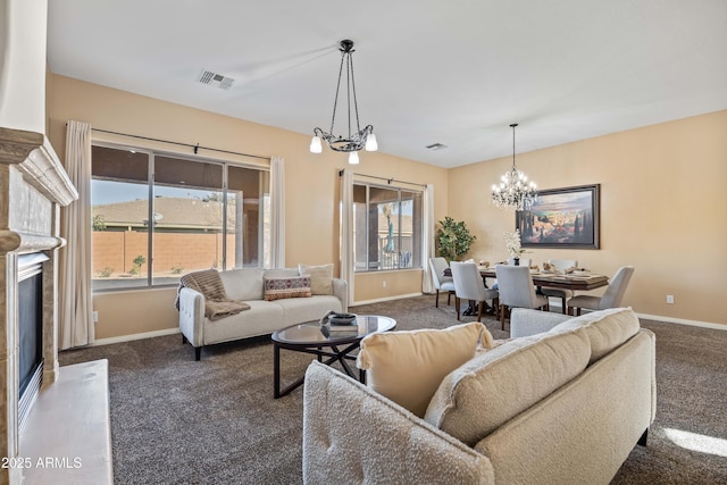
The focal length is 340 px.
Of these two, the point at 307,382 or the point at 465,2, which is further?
the point at 465,2

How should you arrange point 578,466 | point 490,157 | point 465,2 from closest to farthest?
point 578,466 < point 465,2 < point 490,157

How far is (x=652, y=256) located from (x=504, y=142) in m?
2.70

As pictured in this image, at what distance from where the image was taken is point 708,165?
174 inches

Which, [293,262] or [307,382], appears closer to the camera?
[307,382]

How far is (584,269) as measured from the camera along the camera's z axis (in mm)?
5047

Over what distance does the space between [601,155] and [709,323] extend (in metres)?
2.69

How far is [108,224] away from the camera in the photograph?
386 centimetres

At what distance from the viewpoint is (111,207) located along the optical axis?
3883mm

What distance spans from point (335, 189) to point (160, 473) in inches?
180

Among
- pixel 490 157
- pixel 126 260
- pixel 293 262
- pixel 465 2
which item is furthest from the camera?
pixel 490 157

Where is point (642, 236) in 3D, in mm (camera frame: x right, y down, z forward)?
(4056, -83, 4957)

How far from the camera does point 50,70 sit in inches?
132

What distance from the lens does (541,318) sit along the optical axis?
224 centimetres

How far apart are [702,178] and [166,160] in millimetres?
6900

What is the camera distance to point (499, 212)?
664cm

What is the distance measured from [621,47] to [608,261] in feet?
11.4

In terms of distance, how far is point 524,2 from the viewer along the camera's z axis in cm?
243

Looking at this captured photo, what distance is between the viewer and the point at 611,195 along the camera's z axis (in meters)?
5.24

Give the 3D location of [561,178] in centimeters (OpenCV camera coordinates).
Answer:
(337, -108, 579)

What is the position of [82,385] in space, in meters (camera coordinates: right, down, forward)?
(-1.91, 0.97, 2.32)

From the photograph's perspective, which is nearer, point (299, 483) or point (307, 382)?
point (307, 382)

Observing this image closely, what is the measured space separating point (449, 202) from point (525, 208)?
70.4 inches
